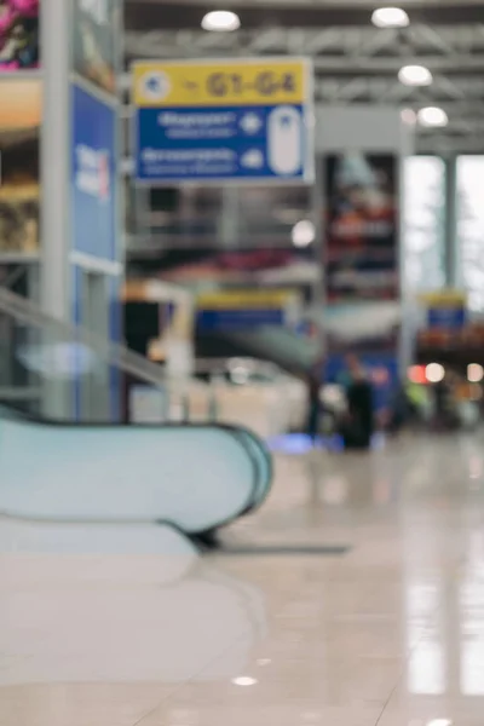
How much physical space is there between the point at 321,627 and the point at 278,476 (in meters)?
12.0

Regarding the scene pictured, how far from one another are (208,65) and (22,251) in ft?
21.5

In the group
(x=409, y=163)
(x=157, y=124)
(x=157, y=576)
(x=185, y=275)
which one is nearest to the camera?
(x=157, y=576)

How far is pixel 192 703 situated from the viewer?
6.13 m

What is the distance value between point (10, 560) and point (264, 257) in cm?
3061

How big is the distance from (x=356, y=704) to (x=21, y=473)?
21.0 feet

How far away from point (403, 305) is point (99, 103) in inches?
942

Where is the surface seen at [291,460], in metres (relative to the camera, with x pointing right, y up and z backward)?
(0.66, -1.31, -23.78)

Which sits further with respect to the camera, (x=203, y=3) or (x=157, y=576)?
(x=203, y=3)

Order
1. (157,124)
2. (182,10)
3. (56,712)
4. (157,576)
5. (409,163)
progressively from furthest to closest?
(409,163)
(182,10)
(157,124)
(157,576)
(56,712)

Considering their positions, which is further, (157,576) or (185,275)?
(185,275)

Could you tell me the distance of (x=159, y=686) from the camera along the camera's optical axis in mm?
6484

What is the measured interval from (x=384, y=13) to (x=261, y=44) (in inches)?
834

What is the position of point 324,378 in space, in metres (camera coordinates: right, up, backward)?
(1.81, -0.33, -38.44)

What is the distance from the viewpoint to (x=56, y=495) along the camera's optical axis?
12.1 meters

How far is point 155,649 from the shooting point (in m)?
7.41

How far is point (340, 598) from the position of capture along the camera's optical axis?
934 centimetres

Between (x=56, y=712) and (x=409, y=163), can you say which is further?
(x=409, y=163)

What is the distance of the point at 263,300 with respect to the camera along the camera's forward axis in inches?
1597

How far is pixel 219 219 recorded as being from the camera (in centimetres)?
4325

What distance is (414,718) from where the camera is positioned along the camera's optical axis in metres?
5.87

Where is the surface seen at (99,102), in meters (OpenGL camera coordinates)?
(-1.22, 2.23, -15.06)

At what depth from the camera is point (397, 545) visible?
1245 centimetres
